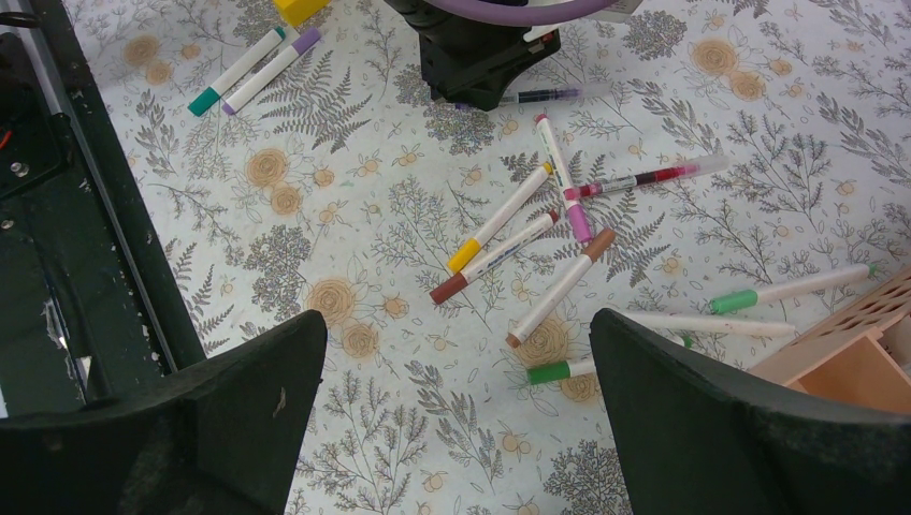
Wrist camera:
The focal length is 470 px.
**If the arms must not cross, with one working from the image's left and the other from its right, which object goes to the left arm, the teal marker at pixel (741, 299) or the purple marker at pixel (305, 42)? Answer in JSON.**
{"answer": "the purple marker"}

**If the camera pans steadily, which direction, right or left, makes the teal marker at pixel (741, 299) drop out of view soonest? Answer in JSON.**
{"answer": "left"}

